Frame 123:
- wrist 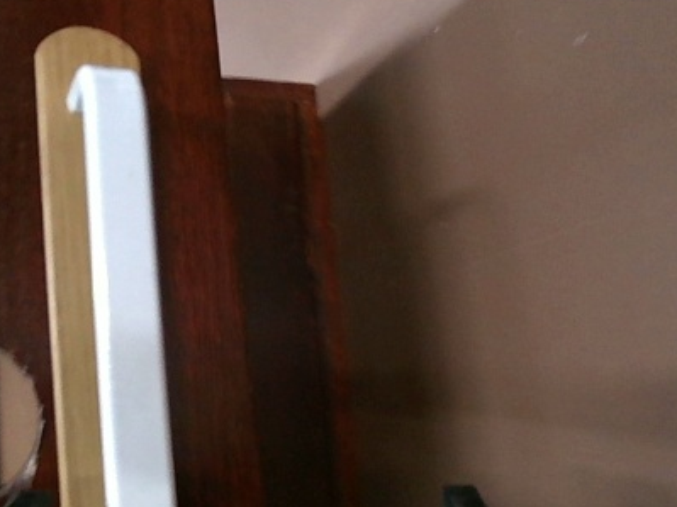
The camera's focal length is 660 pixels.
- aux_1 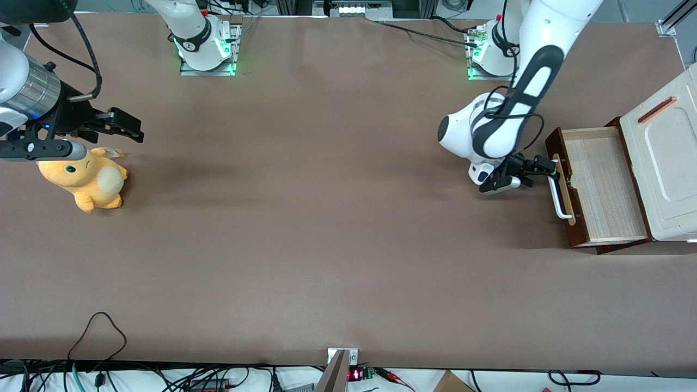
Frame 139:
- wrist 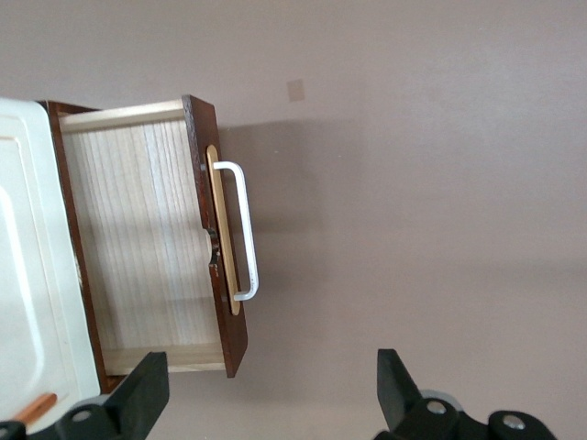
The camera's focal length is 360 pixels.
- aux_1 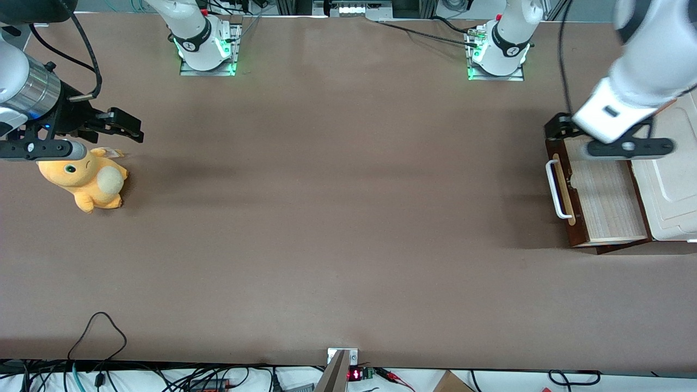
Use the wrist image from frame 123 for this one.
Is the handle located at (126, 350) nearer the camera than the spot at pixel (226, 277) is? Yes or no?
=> yes
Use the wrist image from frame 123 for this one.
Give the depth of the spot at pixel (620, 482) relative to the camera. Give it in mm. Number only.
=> 202
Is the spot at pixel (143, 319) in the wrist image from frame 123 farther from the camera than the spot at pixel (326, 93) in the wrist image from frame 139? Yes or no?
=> no
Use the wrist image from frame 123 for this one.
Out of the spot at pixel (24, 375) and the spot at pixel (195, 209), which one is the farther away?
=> spot at pixel (195, 209)
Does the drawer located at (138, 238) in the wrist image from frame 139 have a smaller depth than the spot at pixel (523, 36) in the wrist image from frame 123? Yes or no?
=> no
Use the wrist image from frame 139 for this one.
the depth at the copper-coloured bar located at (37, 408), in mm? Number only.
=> 343
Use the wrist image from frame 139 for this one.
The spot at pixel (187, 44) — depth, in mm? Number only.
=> 523
